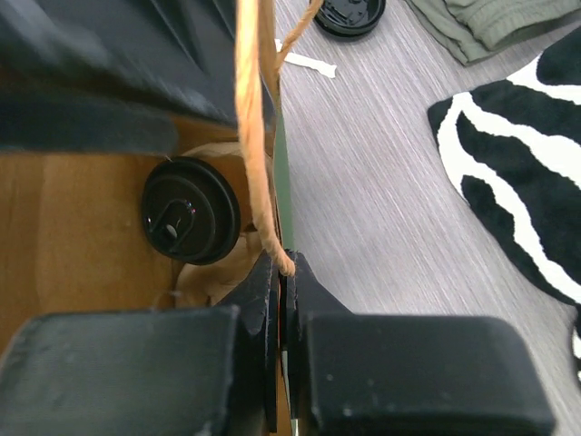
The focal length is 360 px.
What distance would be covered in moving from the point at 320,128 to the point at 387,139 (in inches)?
3.16

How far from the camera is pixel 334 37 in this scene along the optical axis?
441mm

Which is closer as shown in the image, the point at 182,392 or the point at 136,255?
the point at 182,392

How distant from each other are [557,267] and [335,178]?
24.7 centimetres

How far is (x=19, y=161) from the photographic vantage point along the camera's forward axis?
0.567ft

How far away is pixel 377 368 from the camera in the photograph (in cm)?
3.2

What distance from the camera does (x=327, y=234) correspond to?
0.397 metres

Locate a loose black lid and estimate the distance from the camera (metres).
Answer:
(349, 16), 0.429 metres

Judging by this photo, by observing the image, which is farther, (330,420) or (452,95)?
(452,95)

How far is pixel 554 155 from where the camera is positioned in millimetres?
331

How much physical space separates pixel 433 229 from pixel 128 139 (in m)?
0.357

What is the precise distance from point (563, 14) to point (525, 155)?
0.200 m

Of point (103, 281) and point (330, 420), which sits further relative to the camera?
point (103, 281)

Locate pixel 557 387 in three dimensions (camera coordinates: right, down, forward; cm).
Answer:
(28.2, 18.0, 37.3)

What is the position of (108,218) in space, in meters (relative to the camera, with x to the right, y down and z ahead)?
(-0.127, 0.001, 0.244)

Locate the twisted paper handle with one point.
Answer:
[250, 110]

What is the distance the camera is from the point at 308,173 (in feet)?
1.343

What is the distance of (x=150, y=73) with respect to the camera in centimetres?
6.9

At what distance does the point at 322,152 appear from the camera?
414mm
